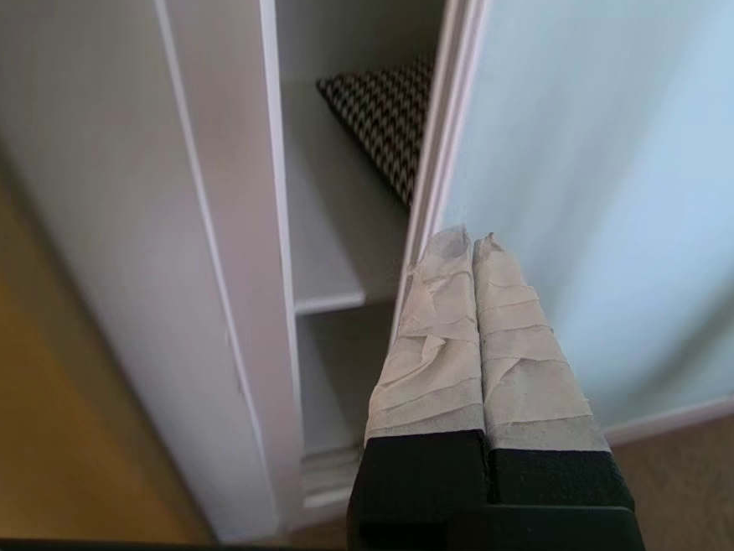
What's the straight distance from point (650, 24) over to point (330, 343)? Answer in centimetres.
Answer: Looks like 87.8 centimetres.
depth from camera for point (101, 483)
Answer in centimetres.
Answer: Close to 37.5 centimetres.
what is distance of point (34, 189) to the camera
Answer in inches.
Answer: Roughly 14.3 inches.
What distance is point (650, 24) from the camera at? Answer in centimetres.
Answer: Estimated at 39.2 centimetres.
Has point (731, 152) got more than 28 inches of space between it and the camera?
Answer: No.
